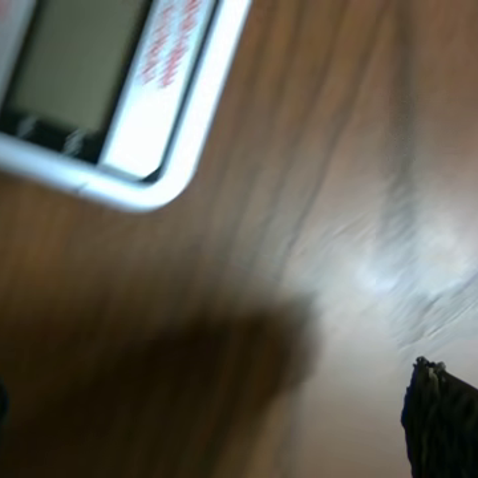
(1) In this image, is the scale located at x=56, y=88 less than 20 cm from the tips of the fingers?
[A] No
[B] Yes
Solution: [B] Yes
